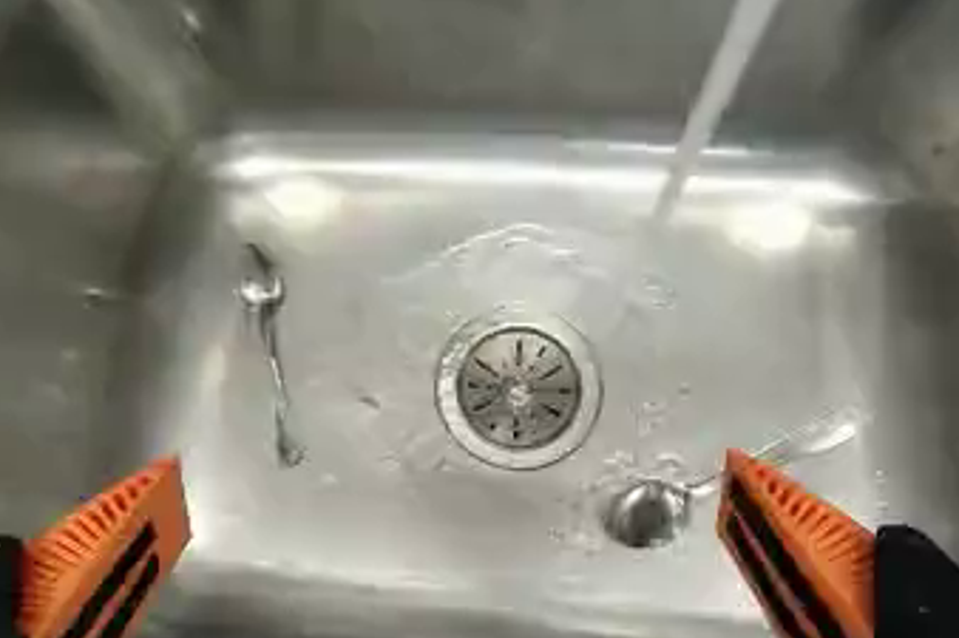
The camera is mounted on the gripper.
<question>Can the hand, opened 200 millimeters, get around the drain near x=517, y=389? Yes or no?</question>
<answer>Yes</answer>
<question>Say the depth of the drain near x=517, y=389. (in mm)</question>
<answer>447 millimeters</answer>
